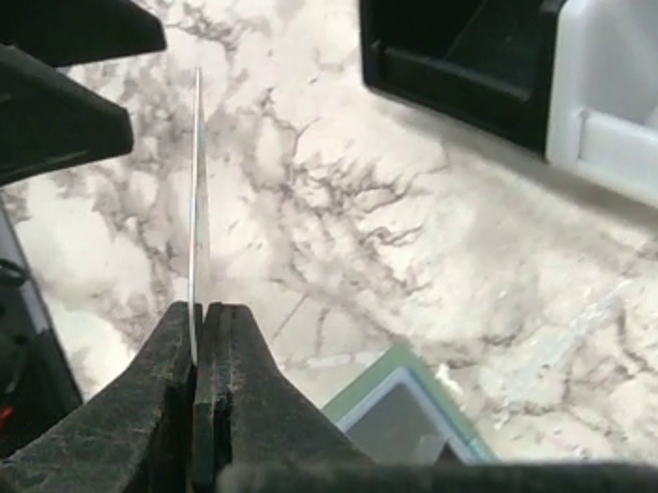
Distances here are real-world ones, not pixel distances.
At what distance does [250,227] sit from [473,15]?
0.172m

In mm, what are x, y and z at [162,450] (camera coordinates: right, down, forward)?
(-17, 21, 81)

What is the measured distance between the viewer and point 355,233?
0.432 metres

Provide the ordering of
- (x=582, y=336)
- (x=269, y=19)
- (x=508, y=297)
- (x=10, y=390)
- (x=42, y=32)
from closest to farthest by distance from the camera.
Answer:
(x=42, y=32) < (x=582, y=336) < (x=508, y=297) < (x=10, y=390) < (x=269, y=19)

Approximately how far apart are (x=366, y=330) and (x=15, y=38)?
0.687 ft

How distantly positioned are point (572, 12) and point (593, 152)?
55 millimetres

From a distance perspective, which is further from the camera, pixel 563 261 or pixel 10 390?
pixel 10 390

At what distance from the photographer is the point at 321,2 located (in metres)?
0.535

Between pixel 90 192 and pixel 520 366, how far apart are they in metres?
0.368

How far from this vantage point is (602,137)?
1.063ft

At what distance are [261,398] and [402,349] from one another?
288 millimetres

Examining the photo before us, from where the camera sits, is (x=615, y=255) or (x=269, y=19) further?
(x=269, y=19)

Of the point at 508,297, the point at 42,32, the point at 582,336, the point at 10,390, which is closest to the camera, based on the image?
the point at 42,32

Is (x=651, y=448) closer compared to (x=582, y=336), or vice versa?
(x=651, y=448)

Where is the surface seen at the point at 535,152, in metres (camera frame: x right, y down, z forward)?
(0.086, -0.040, 0.353)

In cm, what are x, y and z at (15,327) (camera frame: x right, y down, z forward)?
(-22.4, 5.8, 56.3)

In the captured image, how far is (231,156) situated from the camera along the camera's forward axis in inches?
20.44

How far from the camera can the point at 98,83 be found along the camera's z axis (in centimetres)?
66.6

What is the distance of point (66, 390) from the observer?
0.508 m

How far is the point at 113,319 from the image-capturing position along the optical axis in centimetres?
51.5

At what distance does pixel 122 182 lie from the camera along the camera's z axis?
1.892 feet

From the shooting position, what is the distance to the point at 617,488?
3.5 centimetres

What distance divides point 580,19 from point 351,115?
0.182 m
